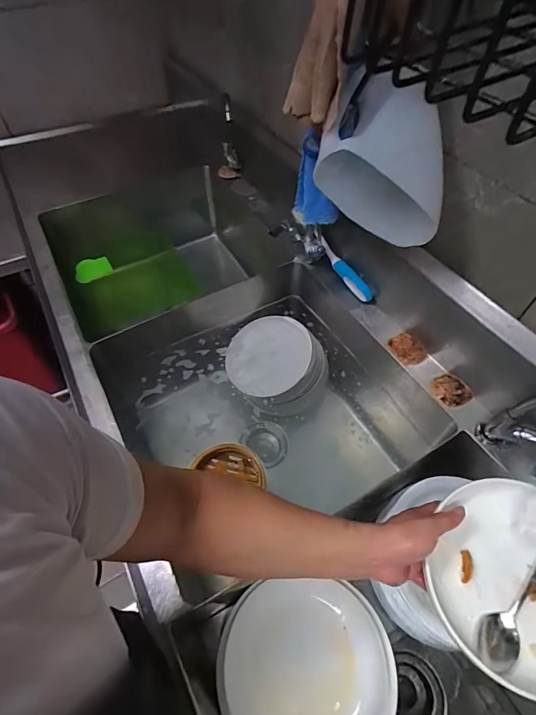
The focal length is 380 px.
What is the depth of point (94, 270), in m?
1.014
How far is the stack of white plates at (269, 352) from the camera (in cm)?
90.6
